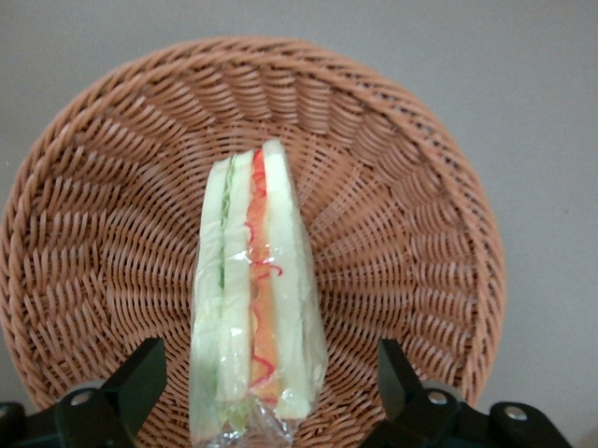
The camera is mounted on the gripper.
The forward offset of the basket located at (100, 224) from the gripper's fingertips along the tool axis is 89 mm.
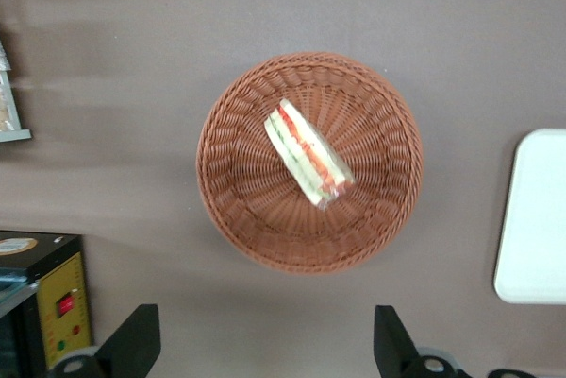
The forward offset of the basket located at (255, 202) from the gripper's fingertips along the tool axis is 370 mm.
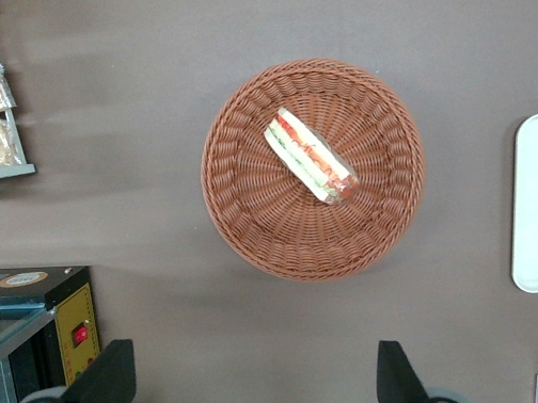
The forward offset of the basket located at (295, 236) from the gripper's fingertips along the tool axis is 438 mm.
